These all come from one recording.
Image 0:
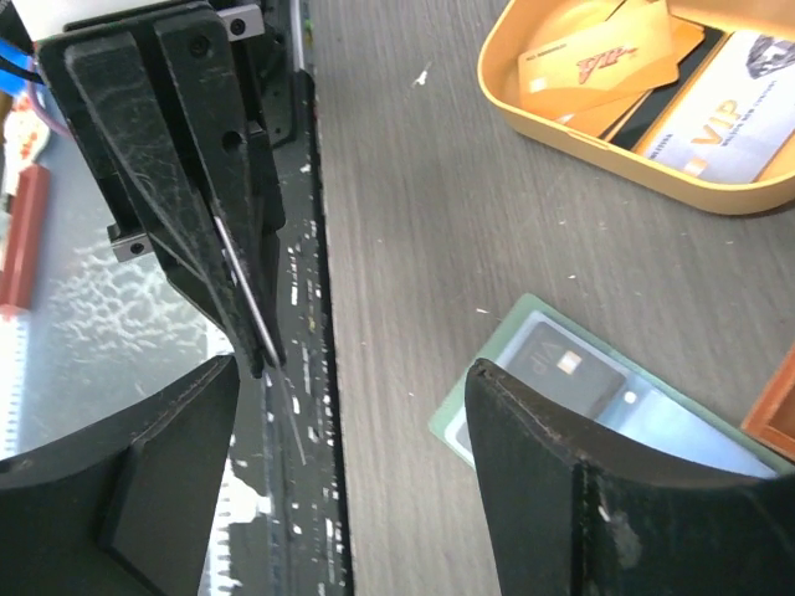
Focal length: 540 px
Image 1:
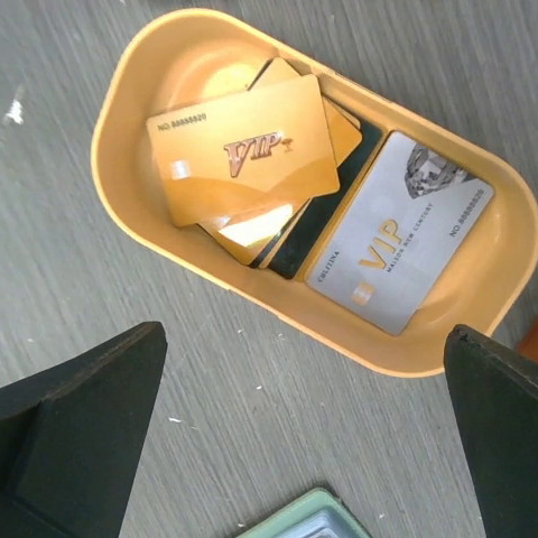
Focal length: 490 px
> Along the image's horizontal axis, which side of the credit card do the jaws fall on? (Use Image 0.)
left
